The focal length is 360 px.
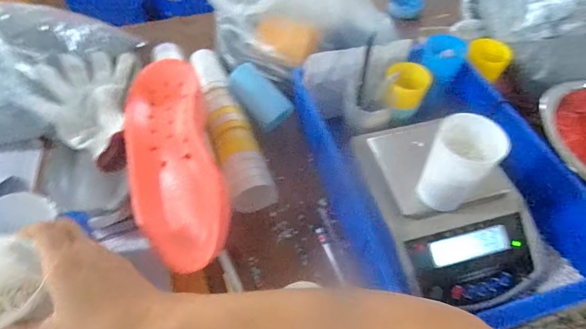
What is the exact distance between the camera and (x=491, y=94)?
52.9 cm

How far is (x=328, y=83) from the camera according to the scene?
21.42 inches

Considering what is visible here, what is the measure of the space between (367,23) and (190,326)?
0.510 meters

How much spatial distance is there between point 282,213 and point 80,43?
17.95 inches

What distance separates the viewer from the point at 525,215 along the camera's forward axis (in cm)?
43.3

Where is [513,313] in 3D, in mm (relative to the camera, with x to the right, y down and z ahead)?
(211, 143, 342)

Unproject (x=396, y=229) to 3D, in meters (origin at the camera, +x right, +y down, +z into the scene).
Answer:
(0.121, 0.076, 0.418)

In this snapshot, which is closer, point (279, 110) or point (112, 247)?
point (112, 247)

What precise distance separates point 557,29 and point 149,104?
615mm

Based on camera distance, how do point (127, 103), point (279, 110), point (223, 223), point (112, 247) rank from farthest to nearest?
point (279, 110) > point (127, 103) > point (112, 247) > point (223, 223)

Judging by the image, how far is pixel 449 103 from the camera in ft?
1.814

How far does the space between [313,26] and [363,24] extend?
8.0 cm

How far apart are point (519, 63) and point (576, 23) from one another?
0.283 ft

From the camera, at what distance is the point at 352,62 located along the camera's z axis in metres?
0.543

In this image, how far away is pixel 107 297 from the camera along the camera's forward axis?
0.246 m

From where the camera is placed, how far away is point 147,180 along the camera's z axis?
0.456m

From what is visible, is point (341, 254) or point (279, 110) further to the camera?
point (279, 110)

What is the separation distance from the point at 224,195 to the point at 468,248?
0.294 metres

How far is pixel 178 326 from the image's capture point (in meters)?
0.245

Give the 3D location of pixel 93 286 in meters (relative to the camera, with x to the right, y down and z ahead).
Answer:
(-0.138, 0.084, 0.247)

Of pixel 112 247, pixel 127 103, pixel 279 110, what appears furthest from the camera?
pixel 279 110

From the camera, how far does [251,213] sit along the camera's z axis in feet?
1.647
